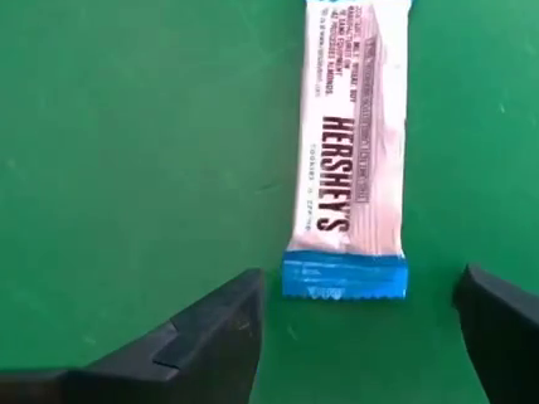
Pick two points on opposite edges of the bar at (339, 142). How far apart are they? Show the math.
Real size ≈ 2.7 cm
Edge pixels: (300, 141), (403, 144)
Size in the image = √((403 − 300)² + (144 − 141)²) = 103 px
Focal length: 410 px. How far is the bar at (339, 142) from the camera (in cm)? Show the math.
Distance from the camera = focal length × real size ÷ size in the image = 410 × 2.7 ÷ 103 = 10.7 cm
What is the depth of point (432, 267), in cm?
11.0
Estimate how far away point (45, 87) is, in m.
0.128
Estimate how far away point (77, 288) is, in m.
0.120
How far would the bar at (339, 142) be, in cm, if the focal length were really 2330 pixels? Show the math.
Distance from the camera = focal length × real size ÷ size in the image = 2330 × 2.7 ÷ 103 = 61.1 cm
